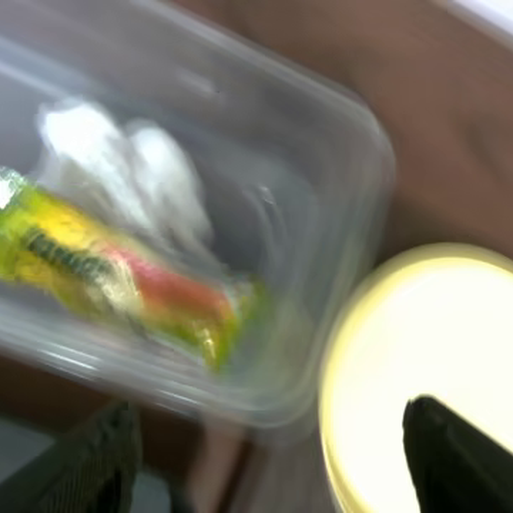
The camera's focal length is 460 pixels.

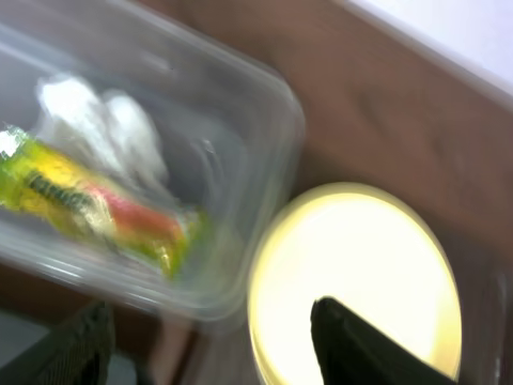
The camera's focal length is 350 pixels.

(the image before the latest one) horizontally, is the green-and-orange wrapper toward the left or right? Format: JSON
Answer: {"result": "left"}
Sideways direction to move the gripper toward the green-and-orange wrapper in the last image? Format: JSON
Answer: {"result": "left"}
